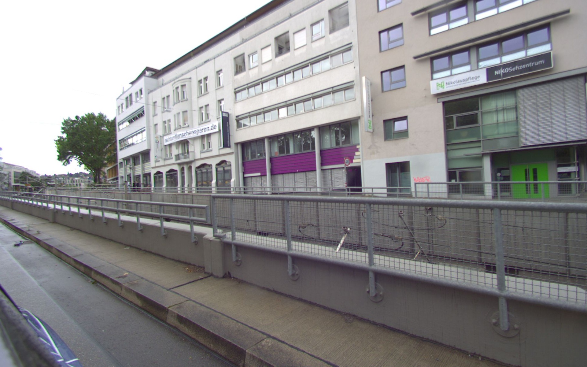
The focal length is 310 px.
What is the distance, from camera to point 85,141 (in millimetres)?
71757

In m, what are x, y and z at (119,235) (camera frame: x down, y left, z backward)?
(1.13, 3.75, -6.77)

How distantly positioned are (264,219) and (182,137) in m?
29.3

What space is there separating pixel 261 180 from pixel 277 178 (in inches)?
96.5

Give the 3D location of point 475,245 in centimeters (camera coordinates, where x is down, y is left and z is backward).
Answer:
(183, -560, -918)

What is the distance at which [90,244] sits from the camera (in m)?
6.82

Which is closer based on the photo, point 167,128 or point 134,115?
point 167,128

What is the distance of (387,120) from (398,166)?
5.95 m

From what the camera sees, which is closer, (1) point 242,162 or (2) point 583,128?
(2) point 583,128

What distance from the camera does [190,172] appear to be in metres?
41.4

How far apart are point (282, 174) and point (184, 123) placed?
17642 millimetres

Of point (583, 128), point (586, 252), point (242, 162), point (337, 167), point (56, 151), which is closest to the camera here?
point (586, 252)

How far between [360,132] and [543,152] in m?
11.7

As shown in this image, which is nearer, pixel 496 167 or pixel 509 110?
pixel 509 110

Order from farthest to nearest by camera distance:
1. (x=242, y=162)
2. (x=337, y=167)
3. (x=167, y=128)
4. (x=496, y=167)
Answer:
(x=167, y=128) > (x=242, y=162) > (x=337, y=167) > (x=496, y=167)

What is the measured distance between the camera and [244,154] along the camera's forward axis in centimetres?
3504

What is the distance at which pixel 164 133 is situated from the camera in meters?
45.4

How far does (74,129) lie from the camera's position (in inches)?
2711

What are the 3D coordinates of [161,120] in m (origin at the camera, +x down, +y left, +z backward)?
(-8.89, 19.03, -45.43)

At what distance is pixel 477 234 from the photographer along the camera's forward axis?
30.2ft

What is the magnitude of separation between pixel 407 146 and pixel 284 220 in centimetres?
1245

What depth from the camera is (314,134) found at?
31.6 meters

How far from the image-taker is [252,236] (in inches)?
625
